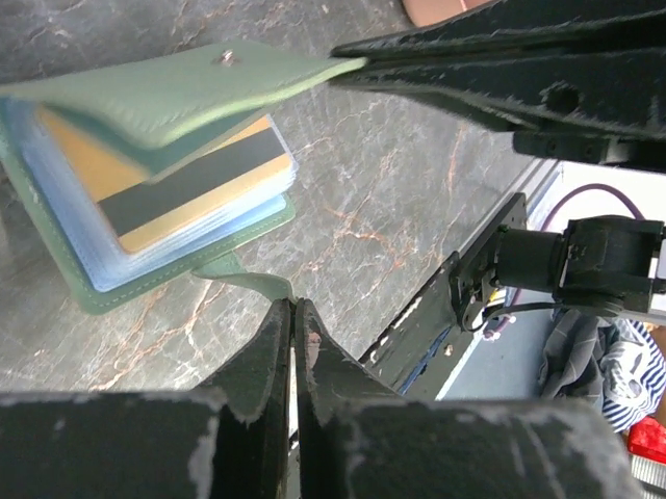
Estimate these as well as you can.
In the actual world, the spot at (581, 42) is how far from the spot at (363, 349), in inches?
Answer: 9.7 inches
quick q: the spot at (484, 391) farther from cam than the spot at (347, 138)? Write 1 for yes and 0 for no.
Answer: 1
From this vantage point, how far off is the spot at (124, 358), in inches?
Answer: 7.2 inches
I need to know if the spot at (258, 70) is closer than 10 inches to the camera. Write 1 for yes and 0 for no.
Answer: 1
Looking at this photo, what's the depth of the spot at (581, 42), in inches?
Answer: 5.0 inches
